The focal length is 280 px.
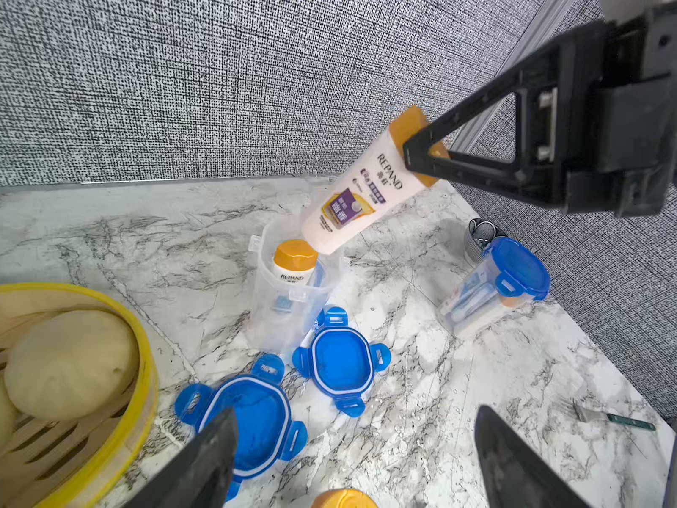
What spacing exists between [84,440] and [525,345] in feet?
1.90

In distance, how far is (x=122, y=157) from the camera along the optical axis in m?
0.41

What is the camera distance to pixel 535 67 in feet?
0.35

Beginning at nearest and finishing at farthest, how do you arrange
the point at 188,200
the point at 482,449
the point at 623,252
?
the point at 482,449
the point at 188,200
the point at 623,252

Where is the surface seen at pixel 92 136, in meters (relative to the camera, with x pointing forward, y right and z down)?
(0.375, -0.309, -0.139)

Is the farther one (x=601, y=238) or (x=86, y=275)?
(x=601, y=238)

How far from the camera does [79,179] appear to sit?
15.48 inches

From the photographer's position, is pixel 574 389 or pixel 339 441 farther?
pixel 574 389

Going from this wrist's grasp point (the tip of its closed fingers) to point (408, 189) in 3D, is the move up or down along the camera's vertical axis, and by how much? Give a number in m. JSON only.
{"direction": "up", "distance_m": 0.087}

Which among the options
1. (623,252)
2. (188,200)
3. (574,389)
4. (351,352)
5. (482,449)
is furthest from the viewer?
(623,252)

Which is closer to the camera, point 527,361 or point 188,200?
point 188,200

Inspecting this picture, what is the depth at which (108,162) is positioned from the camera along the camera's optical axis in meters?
0.40

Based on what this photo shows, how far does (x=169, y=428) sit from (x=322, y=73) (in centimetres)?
49.0

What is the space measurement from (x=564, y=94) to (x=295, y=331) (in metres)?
0.26

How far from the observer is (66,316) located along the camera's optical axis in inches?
8.79

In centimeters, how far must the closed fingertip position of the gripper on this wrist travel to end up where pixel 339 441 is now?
23.8

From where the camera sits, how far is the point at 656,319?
0.53 meters

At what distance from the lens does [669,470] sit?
1.391 ft

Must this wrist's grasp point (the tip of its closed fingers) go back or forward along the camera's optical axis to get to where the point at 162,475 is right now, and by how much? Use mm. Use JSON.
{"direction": "back", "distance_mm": 28}

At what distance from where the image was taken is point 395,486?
11.21 inches

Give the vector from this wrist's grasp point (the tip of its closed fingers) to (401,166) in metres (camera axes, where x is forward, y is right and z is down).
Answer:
(0.069, 0.033, -0.099)

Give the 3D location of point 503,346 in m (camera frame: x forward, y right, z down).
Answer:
(0.459, 0.276, 0.145)

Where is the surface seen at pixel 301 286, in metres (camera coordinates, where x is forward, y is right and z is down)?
(0.224, -0.028, 0.025)

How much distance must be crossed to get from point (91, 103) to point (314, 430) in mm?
437

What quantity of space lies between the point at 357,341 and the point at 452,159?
26.9 centimetres

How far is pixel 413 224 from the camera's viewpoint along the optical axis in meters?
0.58

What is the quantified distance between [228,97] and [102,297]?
1.021ft
